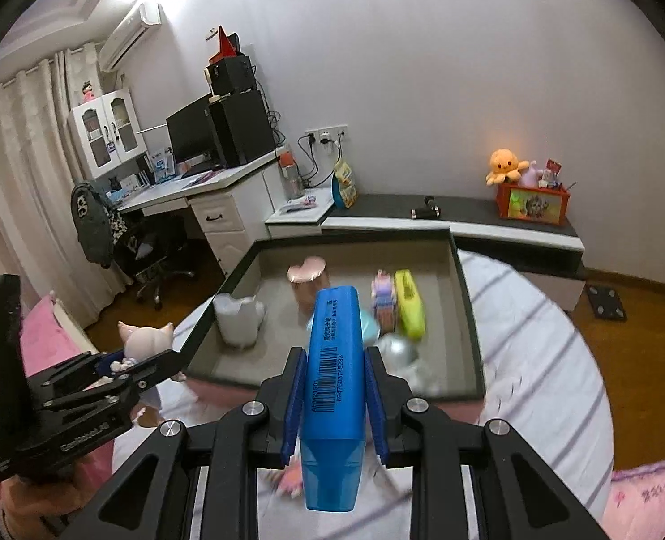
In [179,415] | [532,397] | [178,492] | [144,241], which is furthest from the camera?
[144,241]

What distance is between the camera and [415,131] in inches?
45.64

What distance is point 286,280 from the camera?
0.399 metres

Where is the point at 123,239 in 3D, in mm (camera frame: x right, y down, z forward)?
(-1368, -224, 1427)

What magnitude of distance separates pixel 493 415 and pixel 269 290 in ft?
1.056

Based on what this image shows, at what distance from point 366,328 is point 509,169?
3.530 feet

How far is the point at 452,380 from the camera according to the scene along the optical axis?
0.220 m

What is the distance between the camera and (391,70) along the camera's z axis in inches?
39.87

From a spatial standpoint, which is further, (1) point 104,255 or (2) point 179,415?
(1) point 104,255

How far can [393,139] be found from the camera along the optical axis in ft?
4.025

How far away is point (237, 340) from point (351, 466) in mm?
248

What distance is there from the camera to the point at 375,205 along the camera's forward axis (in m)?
1.307

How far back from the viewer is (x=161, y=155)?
6.023 feet

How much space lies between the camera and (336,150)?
53.40 inches

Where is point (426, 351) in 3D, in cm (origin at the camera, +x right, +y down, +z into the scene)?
(9.3, 8.0, 25.4)

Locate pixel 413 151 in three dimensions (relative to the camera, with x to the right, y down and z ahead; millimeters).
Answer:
(391, -581, 1225)

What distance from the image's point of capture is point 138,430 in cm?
22.0

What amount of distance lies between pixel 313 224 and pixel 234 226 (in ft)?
1.202

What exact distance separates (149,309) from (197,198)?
3.551 ft

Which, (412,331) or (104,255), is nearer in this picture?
(412,331)

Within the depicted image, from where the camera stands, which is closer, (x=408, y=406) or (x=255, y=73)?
(x=408, y=406)

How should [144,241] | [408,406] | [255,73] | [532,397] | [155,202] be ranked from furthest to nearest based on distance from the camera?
[144,241], [155,202], [255,73], [532,397], [408,406]

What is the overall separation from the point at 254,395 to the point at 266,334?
0.372 ft
